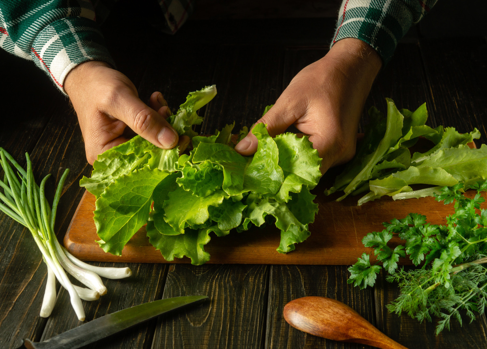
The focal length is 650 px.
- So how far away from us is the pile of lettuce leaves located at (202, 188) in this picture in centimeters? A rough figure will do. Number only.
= 63
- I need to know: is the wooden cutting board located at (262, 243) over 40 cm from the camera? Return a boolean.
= true
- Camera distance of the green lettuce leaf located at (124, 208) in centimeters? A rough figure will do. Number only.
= 64
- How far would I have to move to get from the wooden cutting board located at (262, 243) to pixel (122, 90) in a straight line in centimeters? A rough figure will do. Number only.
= 22
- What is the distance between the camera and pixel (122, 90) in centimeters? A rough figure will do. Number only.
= 69
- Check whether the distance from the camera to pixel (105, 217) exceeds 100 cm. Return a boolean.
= false
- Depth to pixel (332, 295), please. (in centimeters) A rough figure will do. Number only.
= 63
